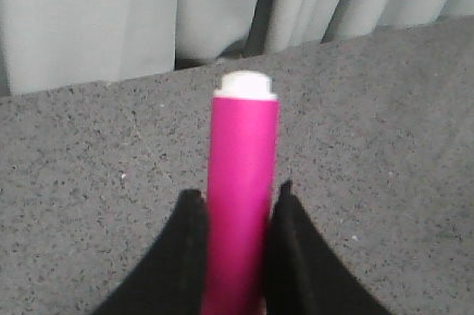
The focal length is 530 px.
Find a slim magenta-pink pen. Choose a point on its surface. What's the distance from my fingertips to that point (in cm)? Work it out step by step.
Where the fingertips would meet: at (238, 232), depth ≈ 11.6 cm
Slim magenta-pink pen: at (246, 104), depth ≈ 10.4 cm
Ahead = object depth - fingertip depth = 10.4 - 11.6 = -1.2 cm
Right of the fingertips ≈ 0.1 cm
Down from the fingertips ≈ -2.8 cm
Total distance = sqrt(ahead^2 + right^2 + down^2) = sqrt((-1.2)^2 + 0.1^2 + (-2.8)^2) = 3.0 cm
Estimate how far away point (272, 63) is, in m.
0.469
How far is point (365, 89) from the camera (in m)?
0.475
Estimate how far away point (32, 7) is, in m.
0.335
